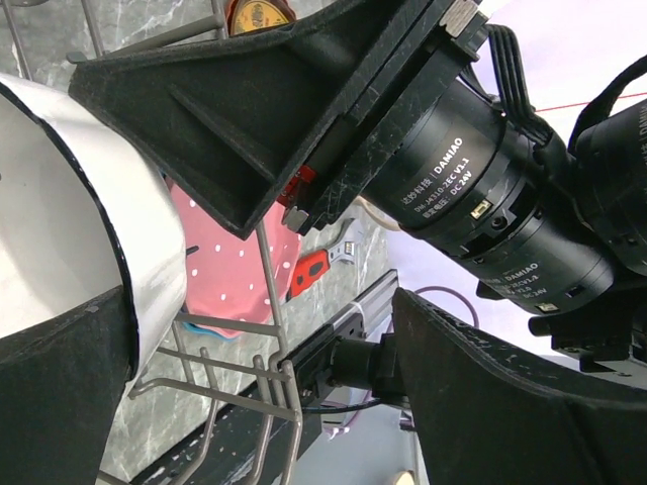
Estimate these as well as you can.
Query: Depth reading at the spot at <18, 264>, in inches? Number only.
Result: 7.4
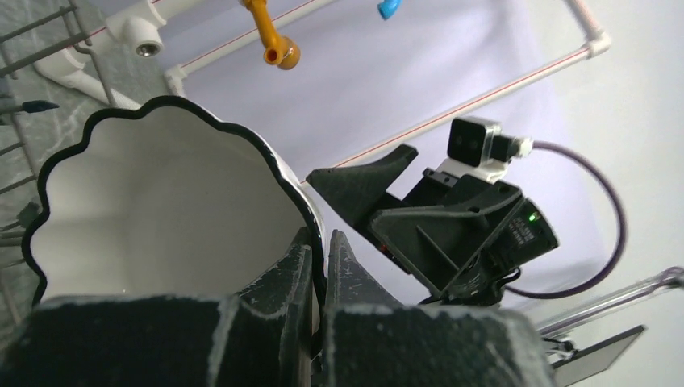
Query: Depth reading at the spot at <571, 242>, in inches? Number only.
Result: 35.9
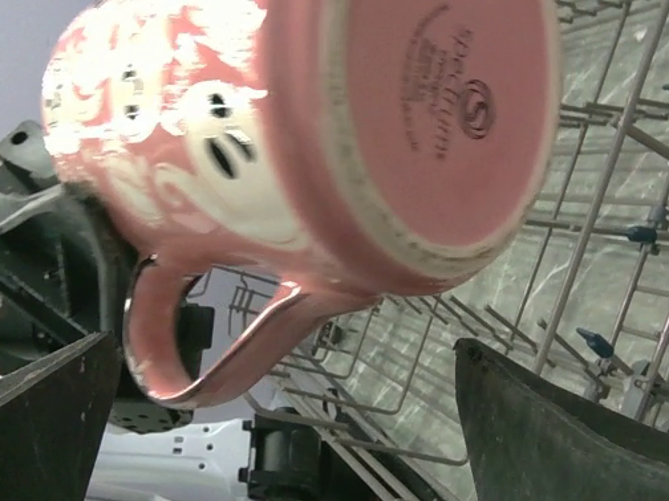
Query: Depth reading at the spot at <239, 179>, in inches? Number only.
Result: 4.0
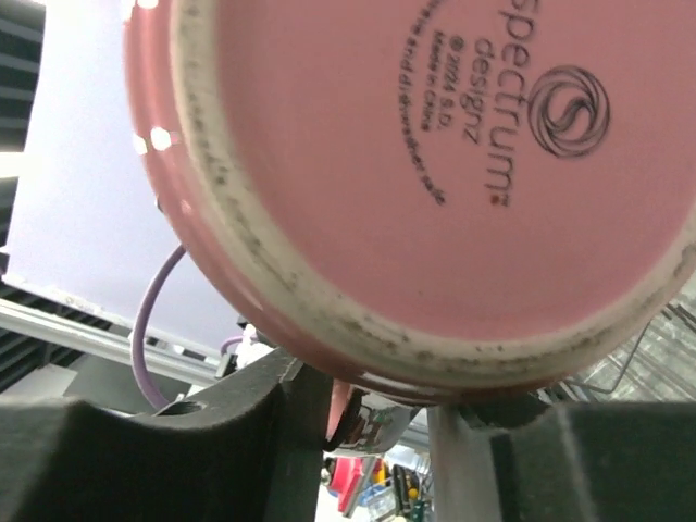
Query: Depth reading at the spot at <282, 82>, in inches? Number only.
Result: 2.7
